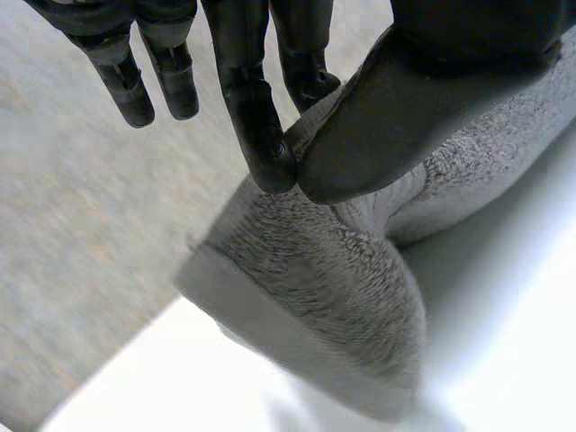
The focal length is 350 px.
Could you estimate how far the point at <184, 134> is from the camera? It's about 0.624 m away.
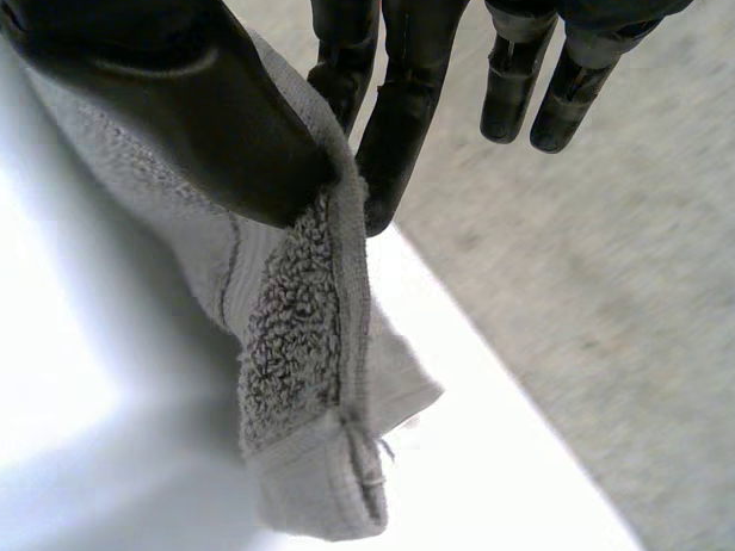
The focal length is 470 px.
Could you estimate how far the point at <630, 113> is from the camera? It's about 0.560 m away.
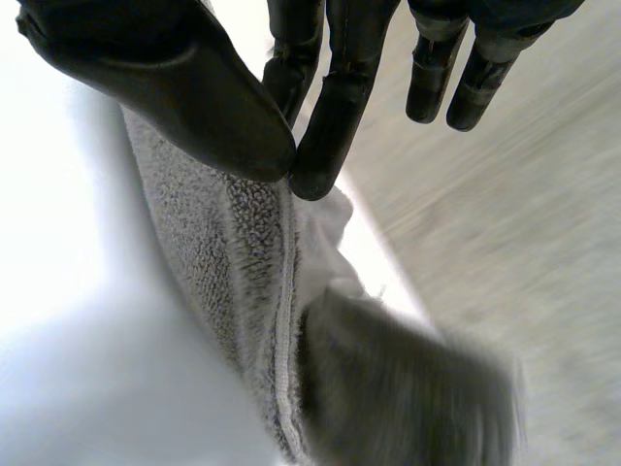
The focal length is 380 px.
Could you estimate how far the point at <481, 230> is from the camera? It's about 0.636 m away.
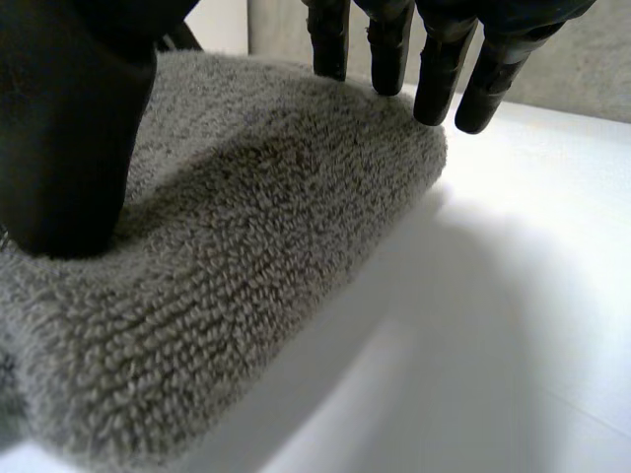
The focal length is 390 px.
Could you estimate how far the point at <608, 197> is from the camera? It's about 0.310 m away.
